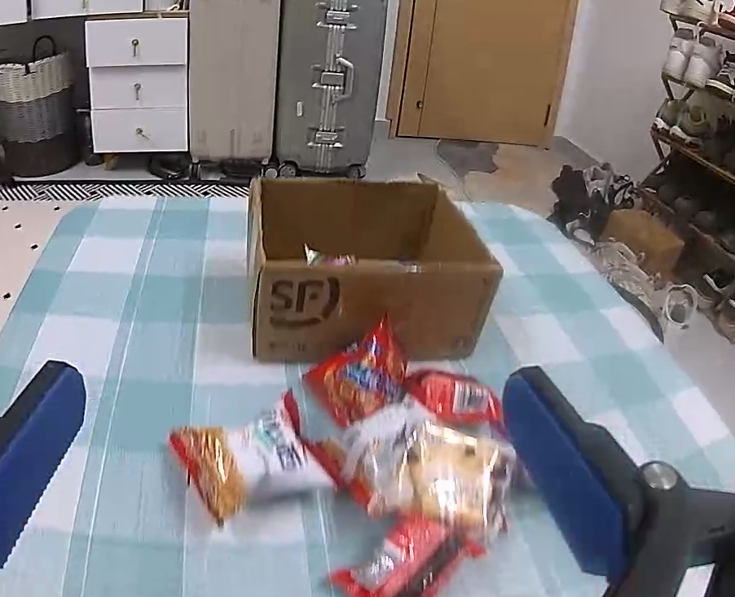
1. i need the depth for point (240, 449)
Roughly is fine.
I'd estimate 35 centimeters.
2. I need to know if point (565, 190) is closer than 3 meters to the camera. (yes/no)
yes
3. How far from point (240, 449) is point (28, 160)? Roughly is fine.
I'd say 205 centimeters.
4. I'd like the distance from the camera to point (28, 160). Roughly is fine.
About 173 centimeters.
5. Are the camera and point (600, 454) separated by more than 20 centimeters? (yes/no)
no
